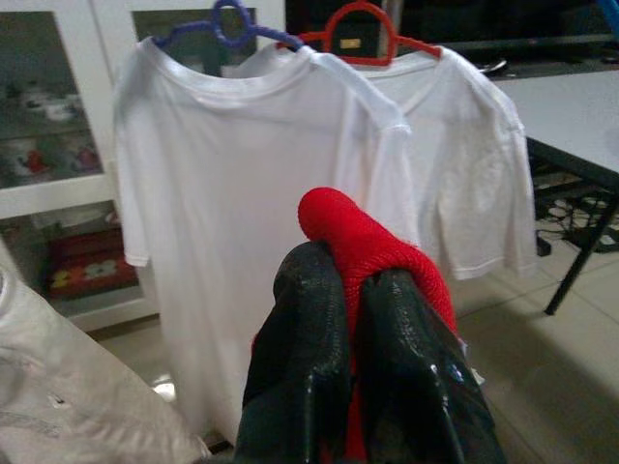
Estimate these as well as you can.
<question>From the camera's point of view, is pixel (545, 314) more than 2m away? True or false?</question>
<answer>False</answer>
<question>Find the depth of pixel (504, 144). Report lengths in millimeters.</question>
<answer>Estimated at 422mm.</answer>
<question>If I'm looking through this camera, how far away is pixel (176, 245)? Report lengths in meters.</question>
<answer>It's 0.540m away.</answer>
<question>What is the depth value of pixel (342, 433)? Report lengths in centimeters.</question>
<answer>It's roughly 6.3cm from the lens.</answer>
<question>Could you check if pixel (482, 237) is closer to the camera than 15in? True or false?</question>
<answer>False</answer>
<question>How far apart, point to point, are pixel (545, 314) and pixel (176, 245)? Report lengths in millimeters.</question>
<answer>My estimate is 1102mm.</answer>
